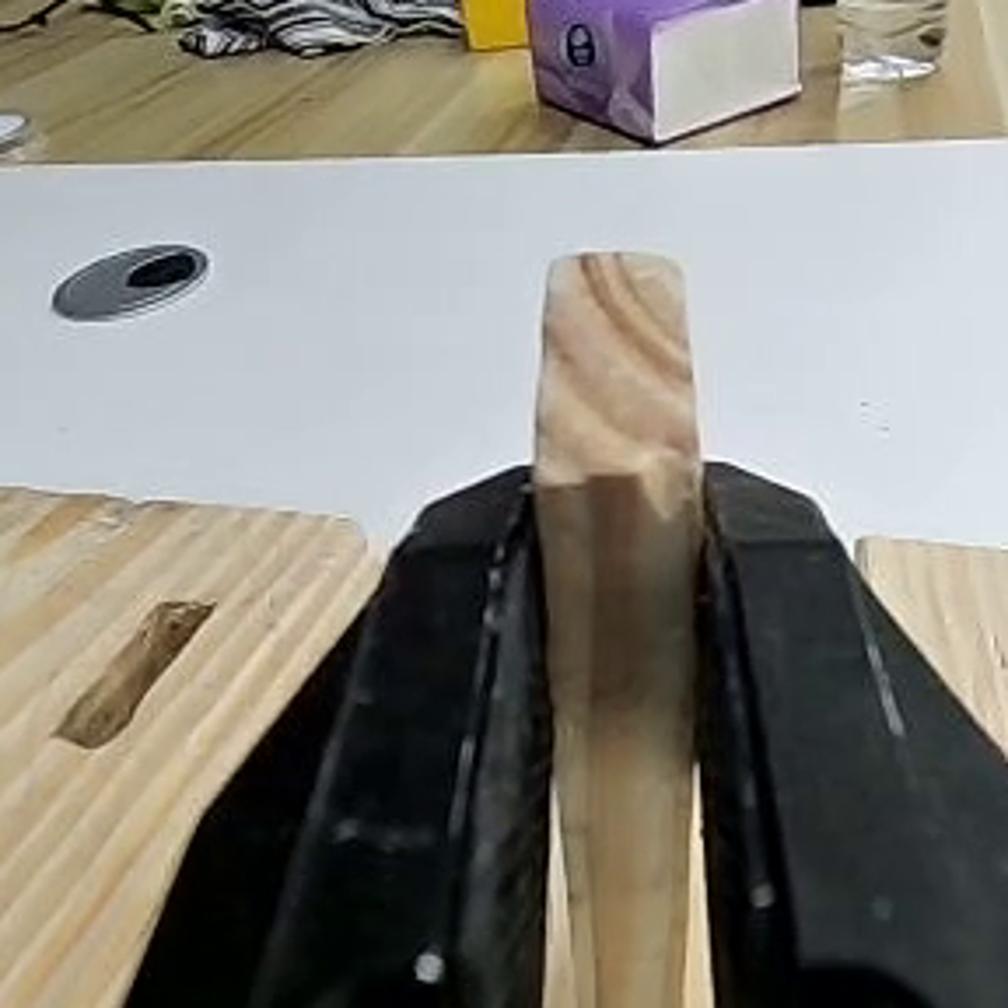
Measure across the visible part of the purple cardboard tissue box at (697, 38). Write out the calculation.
Physical size ≈ 13.4 cm
Endpoints: (532, 66), (795, 23)
Size in the image = √((795 - 532)² + (66 - 23)²) = 266 px
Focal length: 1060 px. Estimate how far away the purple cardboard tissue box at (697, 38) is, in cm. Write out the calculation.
Depth = focal length × physical size / size in the image = 1060 × 13.4 / 266 = 53.4 cm
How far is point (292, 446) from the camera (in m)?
0.289
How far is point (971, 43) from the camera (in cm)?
55.9
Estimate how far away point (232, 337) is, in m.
0.343
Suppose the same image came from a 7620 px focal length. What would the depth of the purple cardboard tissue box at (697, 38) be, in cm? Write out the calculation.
Depth = focal length × physical size / size in the image = 7620 × 13.4 / 266 = 383.9 cm
